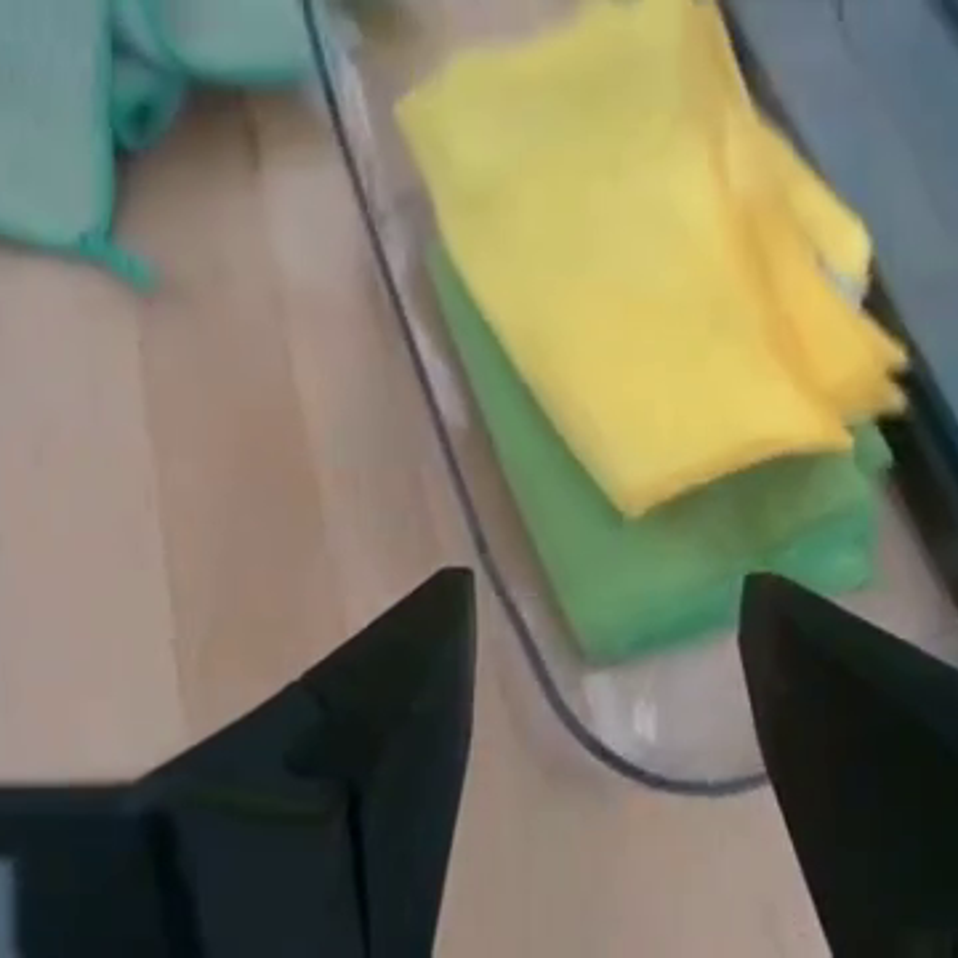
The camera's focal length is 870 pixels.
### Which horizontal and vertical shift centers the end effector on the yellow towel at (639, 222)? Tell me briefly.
2.1cm right and 3.6cm up in the gripper's frame.

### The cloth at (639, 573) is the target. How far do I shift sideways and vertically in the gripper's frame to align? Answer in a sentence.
The gripper should go 1.8cm right and 5.4cm down.

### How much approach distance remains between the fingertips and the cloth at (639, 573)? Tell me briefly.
12.0cm along the approach axis.

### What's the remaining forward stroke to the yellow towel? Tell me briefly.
17.4cm in the pointing direction.

